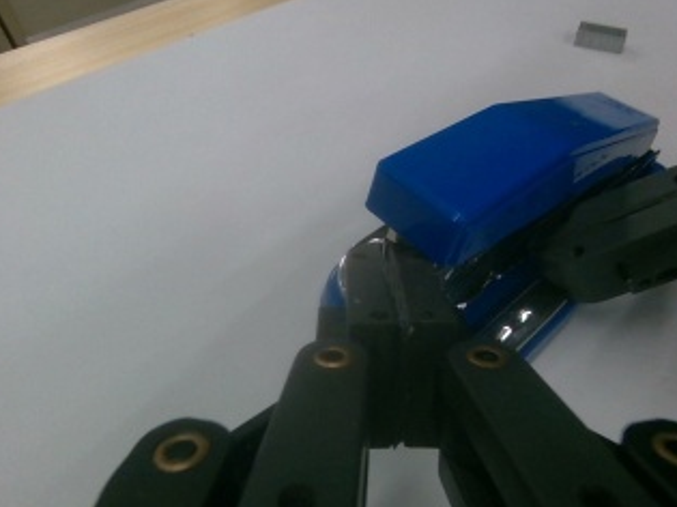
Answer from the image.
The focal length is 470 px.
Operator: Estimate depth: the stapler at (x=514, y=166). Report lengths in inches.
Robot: 3.8 inches
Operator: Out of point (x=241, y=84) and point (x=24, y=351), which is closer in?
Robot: point (x=24, y=351)
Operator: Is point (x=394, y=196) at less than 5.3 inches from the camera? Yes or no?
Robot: yes
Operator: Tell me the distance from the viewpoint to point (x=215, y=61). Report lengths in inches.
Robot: 9.3 inches
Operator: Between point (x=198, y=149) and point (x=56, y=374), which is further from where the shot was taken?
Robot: point (x=198, y=149)
